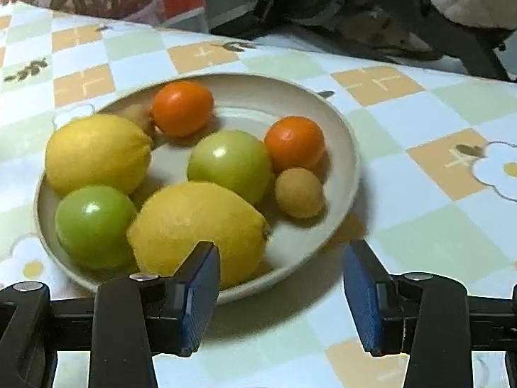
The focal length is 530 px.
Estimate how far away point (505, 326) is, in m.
0.084
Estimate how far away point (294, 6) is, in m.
1.385
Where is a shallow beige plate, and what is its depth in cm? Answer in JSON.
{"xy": [248, 101], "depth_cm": 37.4}
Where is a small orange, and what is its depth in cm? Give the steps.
Position in the image: (182, 104)
Endpoints: (151, 109), (213, 109)
Apparent span = 213 − 151 = 62 px
Physical span ≈ 4.2 cm
Depth = focal length × physical span / apparent span = 530 × 4.2 / 62 = 35.9 cm
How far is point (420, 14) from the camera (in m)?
1.068
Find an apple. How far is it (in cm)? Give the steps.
Position in the image: (233, 159)
Endpoints: (194, 147), (273, 177)
Apparent span = √((273 − 194)² + (177 − 147)²) = 85 px
Physical span ≈ 4.6 cm
Depth = focal length × physical span / apparent span = 530 × 4.6 / 85 = 28.7 cm
